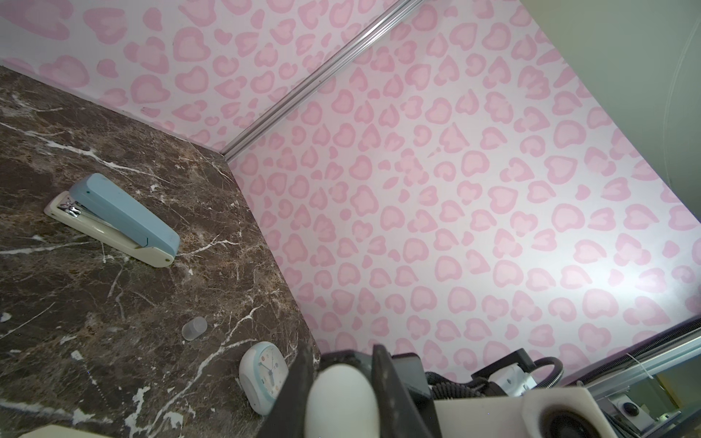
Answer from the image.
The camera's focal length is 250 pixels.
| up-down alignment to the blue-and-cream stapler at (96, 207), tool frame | down by 1.6 inches |
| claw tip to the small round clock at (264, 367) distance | 16.0 inches |
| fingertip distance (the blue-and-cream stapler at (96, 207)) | 15.2 inches |
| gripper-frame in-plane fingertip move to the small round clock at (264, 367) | left by 5.1 inches, then down by 12.6 inches |
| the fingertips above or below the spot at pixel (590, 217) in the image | below |
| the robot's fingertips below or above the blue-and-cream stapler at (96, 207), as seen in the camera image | below |
